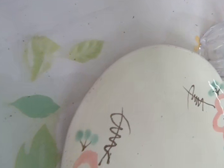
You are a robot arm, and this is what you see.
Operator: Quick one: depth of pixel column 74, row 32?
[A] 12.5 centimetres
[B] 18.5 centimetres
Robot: [B]
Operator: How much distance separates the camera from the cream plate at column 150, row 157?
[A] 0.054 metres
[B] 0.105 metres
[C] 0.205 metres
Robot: [C]
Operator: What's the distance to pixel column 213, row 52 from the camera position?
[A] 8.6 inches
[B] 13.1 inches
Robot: [A]
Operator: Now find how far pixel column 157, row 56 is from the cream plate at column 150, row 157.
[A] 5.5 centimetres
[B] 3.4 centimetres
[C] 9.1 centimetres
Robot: [C]
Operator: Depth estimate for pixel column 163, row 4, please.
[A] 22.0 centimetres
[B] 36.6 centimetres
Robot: [A]
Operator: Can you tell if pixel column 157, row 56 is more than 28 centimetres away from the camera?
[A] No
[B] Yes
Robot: [A]
